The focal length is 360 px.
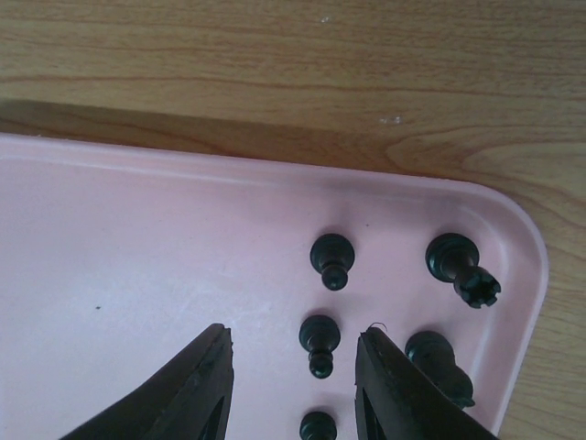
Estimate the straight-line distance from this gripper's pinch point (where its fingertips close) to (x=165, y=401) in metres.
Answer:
0.044

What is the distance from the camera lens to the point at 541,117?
4.51 inches

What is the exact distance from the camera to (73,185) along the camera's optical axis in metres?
0.129

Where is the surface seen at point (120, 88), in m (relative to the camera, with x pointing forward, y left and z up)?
(0.120, 0.059, 0.044)

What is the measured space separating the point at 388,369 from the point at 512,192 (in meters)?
0.087

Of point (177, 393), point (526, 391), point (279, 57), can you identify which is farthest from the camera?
point (526, 391)

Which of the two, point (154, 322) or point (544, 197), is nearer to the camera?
point (544, 197)

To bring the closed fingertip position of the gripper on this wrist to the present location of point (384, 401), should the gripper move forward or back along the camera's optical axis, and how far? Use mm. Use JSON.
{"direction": "back", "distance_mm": 26}

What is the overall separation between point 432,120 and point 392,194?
27mm

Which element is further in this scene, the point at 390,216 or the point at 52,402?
the point at 52,402

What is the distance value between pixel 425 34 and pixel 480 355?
11.8 centimetres

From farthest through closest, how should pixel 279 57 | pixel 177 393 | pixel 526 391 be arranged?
pixel 526 391 > pixel 279 57 > pixel 177 393

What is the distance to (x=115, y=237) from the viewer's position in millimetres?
134

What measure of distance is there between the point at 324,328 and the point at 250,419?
0.195 feet

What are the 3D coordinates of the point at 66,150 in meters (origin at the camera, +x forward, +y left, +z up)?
(0.120, 0.076, 0.023)

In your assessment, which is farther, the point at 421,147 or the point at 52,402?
the point at 52,402

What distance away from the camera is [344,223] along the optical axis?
0.127 metres

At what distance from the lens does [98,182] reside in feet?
0.420

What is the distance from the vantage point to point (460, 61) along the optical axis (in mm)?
111

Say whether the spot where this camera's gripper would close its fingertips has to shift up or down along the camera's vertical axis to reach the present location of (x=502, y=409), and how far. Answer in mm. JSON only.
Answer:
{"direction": "down", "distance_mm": 40}

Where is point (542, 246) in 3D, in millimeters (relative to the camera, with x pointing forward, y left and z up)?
(114, -80, -9)

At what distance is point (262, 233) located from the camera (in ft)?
0.427

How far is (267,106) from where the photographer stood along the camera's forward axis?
119 mm

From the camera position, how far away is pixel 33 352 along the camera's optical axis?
0.151m

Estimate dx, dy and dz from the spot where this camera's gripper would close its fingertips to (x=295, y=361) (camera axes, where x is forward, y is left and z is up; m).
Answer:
(0.050, 0.000, -0.024)

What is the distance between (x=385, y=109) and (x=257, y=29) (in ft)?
0.157

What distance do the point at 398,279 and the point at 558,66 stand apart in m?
0.085
